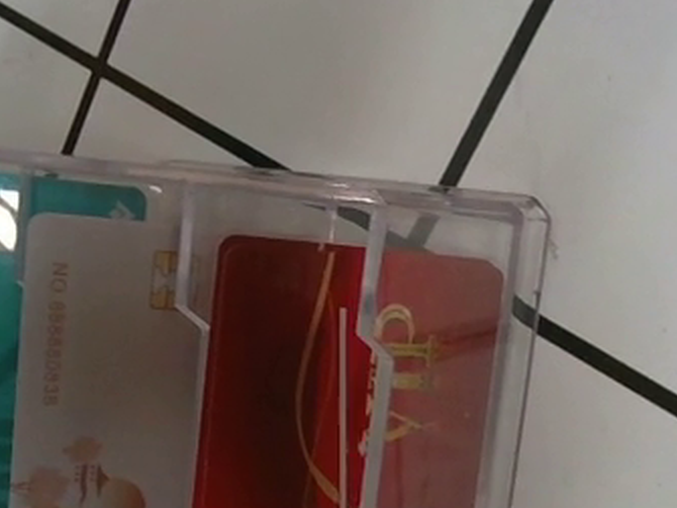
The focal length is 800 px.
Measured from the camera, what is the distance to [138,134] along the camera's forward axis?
20.5cm

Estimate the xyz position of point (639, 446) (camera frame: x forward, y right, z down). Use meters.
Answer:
(0.153, 0.058, 0.037)

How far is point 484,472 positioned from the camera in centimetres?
16.1

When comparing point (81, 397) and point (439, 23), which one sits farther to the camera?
point (439, 23)

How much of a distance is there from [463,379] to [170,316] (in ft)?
0.186

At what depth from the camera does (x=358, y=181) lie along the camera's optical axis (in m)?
0.178

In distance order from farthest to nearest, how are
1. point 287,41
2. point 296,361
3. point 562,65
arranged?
point 287,41, point 562,65, point 296,361

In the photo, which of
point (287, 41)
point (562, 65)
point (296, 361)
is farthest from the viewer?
point (287, 41)

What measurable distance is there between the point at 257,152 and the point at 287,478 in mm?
81

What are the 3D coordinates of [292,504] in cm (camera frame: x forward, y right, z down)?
(14.0, -0.8, 4.5)

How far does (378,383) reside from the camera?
5.37 inches

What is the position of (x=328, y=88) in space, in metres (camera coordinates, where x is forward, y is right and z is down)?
(0.181, -0.002, -0.037)

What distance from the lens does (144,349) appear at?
147 millimetres

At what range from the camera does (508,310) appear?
0.162 meters

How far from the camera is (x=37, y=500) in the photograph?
0.148 metres

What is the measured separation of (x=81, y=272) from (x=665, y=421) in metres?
0.113

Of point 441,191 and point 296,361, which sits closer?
point 296,361

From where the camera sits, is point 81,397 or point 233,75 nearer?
point 81,397

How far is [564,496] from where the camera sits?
0.160 metres

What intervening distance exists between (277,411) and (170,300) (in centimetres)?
2.8

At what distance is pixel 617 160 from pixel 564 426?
53 mm

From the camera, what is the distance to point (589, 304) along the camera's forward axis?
157 millimetres
